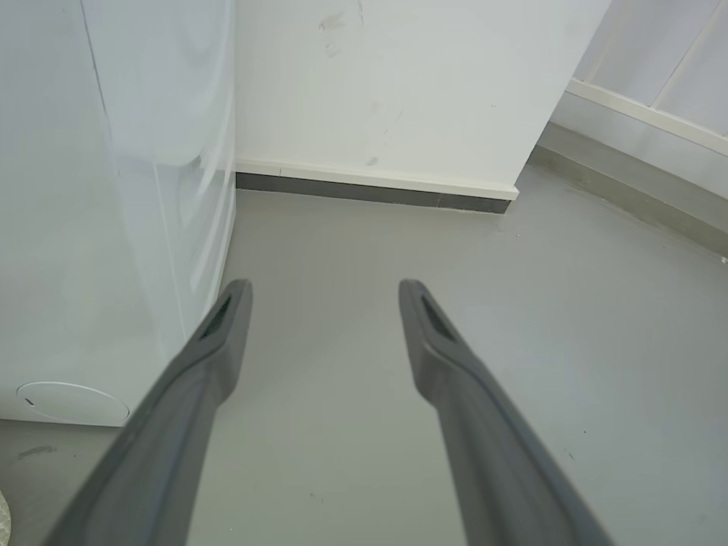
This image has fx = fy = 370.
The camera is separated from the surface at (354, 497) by 46 cm.
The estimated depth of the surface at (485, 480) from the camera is 7 cm.
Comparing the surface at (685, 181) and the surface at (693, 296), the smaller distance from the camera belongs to the surface at (693, 296).
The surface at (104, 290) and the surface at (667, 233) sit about 141 cm from each other.
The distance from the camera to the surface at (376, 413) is 55 cm.
